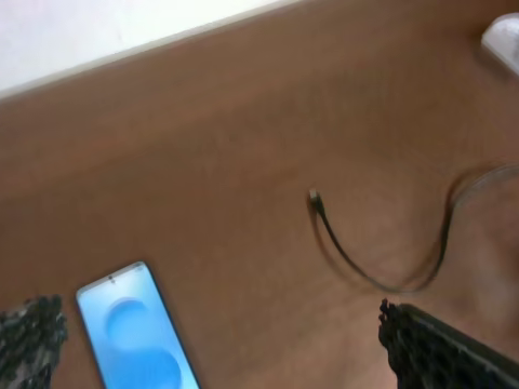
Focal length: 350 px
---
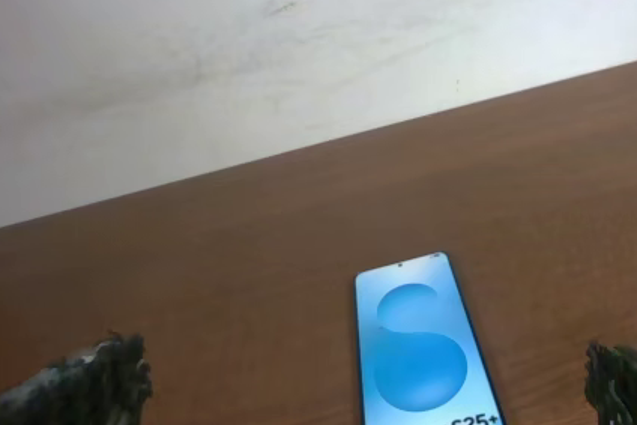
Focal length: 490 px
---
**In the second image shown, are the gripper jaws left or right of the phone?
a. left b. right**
a.

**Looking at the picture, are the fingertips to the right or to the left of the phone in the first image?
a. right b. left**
a.

